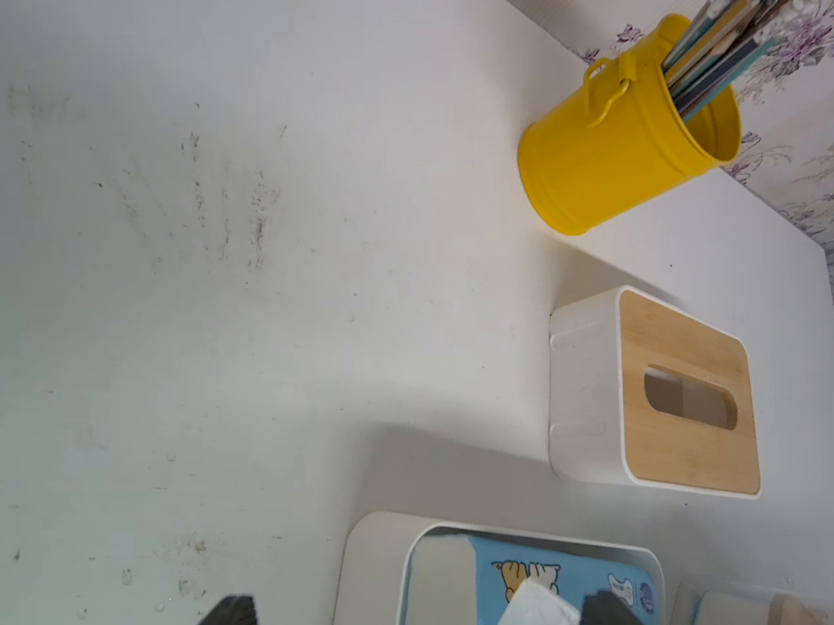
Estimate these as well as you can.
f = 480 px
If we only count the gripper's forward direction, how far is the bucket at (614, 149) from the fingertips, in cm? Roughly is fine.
26

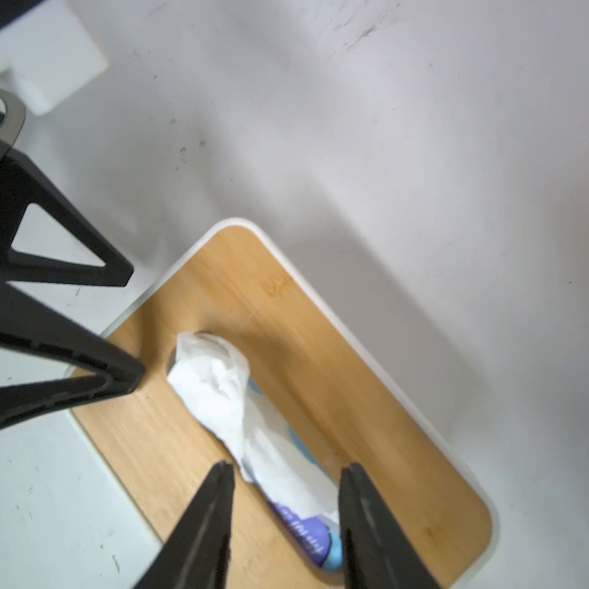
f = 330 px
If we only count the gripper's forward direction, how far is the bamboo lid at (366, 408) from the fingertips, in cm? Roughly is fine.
4

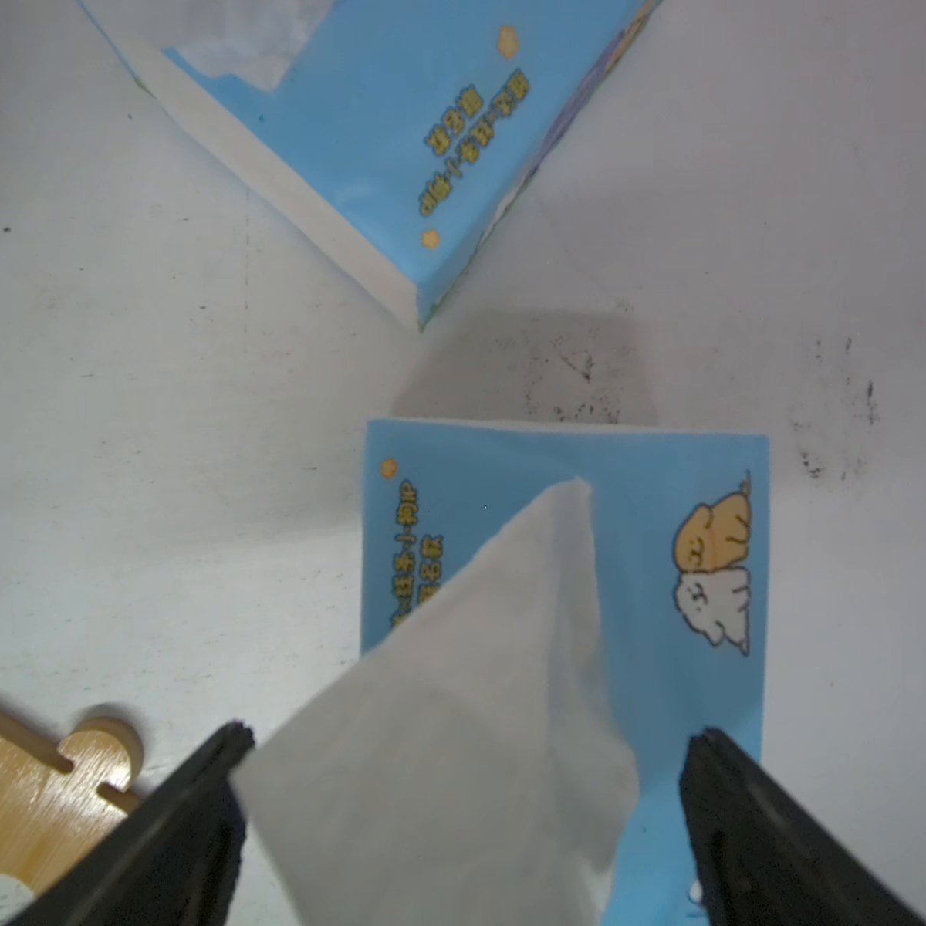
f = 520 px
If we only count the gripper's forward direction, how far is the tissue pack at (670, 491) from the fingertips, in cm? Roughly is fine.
4

